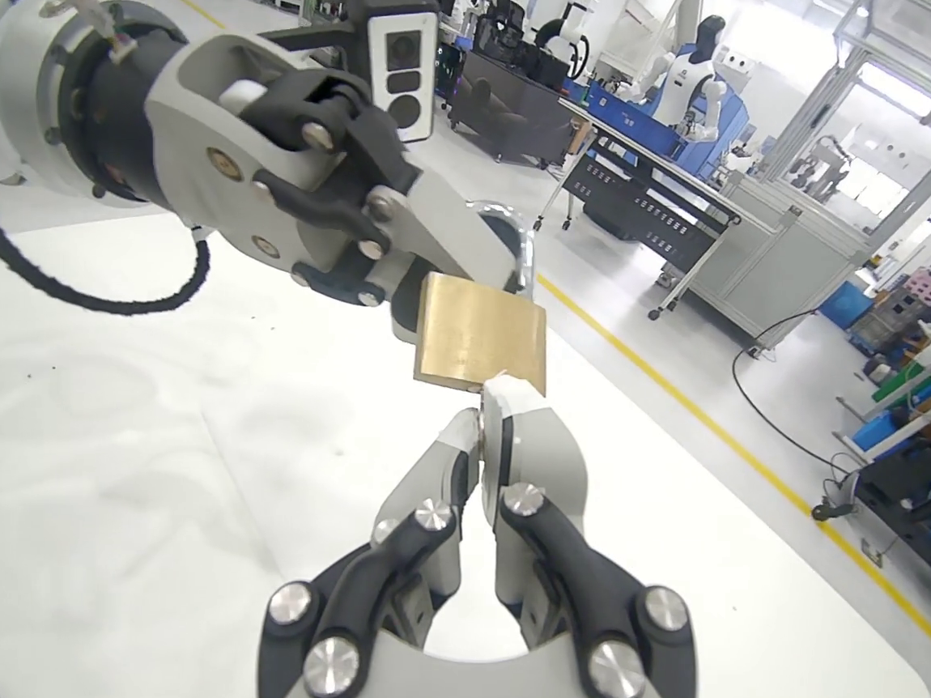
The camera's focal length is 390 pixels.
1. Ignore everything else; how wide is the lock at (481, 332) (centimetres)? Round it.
4 cm.
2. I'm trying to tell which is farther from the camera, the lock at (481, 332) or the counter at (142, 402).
The counter.
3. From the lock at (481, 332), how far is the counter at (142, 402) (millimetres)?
302 mm.
